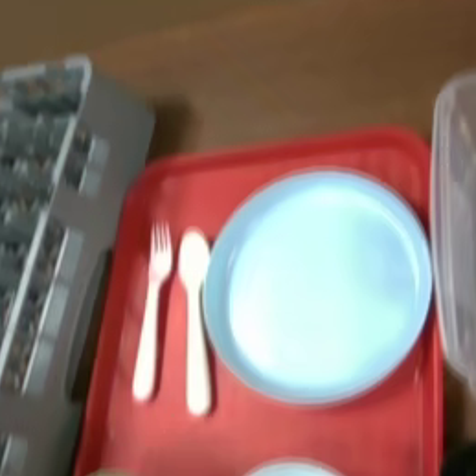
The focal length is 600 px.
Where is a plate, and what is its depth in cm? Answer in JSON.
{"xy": [320, 271], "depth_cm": 47.4}
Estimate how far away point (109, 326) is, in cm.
55.4
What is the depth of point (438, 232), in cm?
34.1
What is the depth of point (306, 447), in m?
0.433
